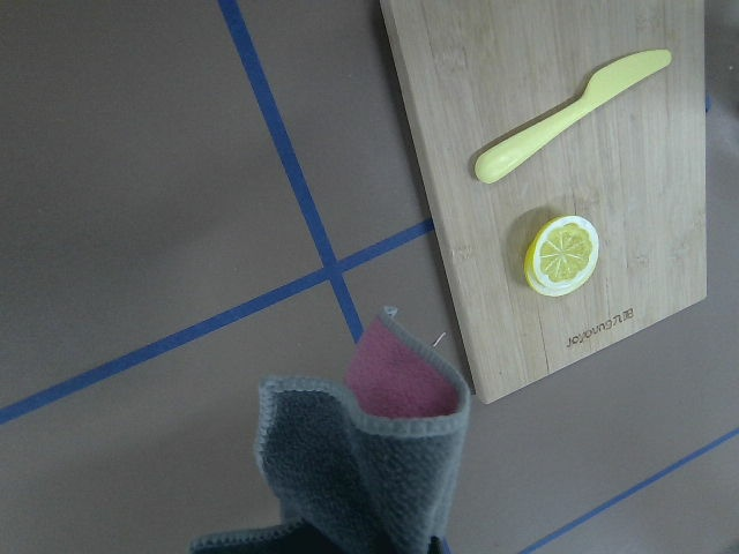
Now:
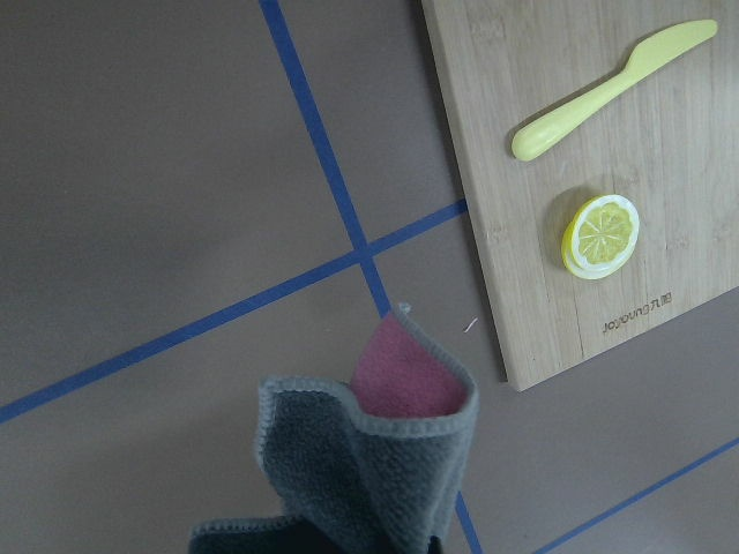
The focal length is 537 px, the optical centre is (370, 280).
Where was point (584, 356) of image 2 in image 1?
[550, 369]
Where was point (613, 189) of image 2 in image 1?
[575, 210]
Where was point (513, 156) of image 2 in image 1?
[476, 178]
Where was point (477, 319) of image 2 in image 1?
[445, 333]
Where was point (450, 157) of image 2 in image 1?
[417, 178]
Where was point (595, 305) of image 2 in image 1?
[559, 320]
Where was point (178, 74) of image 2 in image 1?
[150, 98]
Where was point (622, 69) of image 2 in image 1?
[581, 96]
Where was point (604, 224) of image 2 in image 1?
[564, 244]
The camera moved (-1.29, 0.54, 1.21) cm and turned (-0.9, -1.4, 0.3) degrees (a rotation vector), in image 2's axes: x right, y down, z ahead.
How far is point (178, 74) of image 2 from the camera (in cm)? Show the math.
Same point in image 1: (150, 98)
Lens distortion: small
Corrected for the turn = (150, 98) rotated by (0.9, 1.4, -0.3) degrees = (163, 91)
Shift in y = 91 - 74 = 17 px
Pixels from centre = 91 - 280 = -189 px
Depth = (focal length × move down - pixels from centre × move ahead) / shift = (537 × 0.54 - (-189) × 1.21) / 17 = (289.98 - (-228.69)) / 17 = 518.67 / 17 = 30.5 cm
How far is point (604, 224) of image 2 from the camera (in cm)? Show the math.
Same point in image 1: (564, 244)
Lens distortion: small
Corrected for the turn = (564, 244) rotated by (0.9, 1.4, -0.3) degrees = (579, 234)
Shift in x = 579 - 604 = -25 px
Pixels from centre = 579 - 370 = 209 px
Depth = (focal length × move right - pixels from centre × move ahead) / shift = (537 × (-1.29) - 209 × 1.21) / (-25) = (-692.73 - 252.89) / (-25) = -945.62 / (-25) = 37.8 cm
